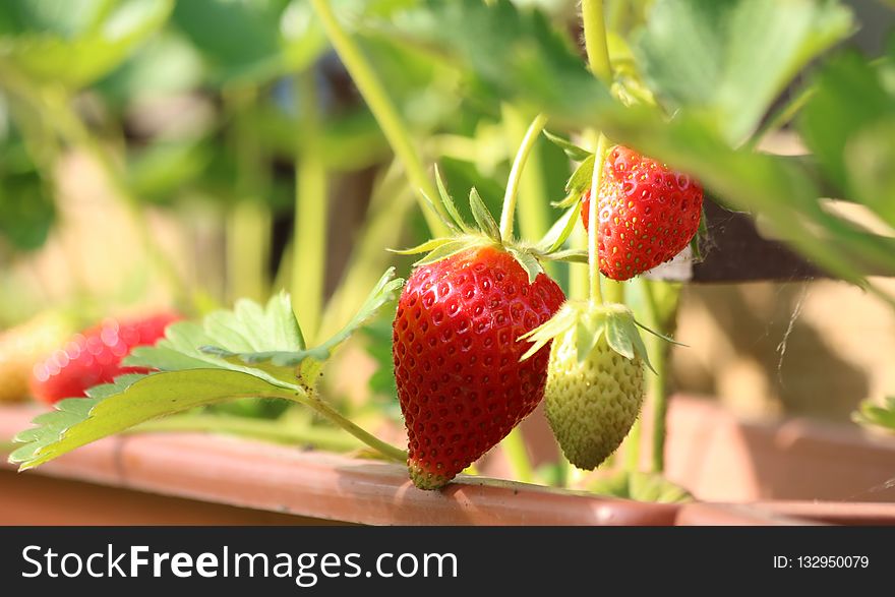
If you stretched a string from the strawberry calyx at pixel 493,236 straight to the unripe green strawberry at pixel 592,378, how long would it be, in cm? Number only. -> 3.2
If you stretched a string from the red strawberry on stem at pixel 474,333 straight to the point at 722,53, how long would it be, in cm? Number only. -> 6.7
If you stretched a string from the point at 882,180 straight to the point at 542,96, how long would it be, in cm? Number only. -> 4.2
how about the strawberry calyx at pixel 493,236, is it farther than 10 cm from the camera -> yes
Can you tell how far the unripe green strawberry at pixel 592,378 is from the camera, in cm? Number only. -> 23.8
